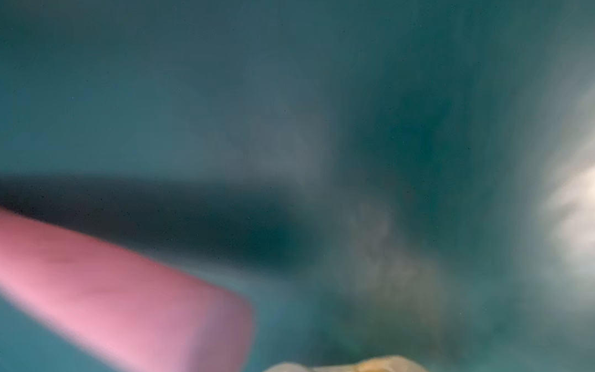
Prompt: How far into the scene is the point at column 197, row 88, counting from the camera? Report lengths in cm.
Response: approximately 8.6cm

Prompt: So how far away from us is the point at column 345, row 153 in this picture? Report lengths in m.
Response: approximately 0.079m

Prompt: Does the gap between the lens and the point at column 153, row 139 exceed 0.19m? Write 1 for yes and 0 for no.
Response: 0

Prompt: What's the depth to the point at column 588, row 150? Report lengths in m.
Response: approximately 0.061m

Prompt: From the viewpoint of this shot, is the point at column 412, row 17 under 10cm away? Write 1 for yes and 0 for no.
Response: 1

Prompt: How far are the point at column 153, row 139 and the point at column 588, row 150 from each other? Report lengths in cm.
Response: approximately 9.3cm

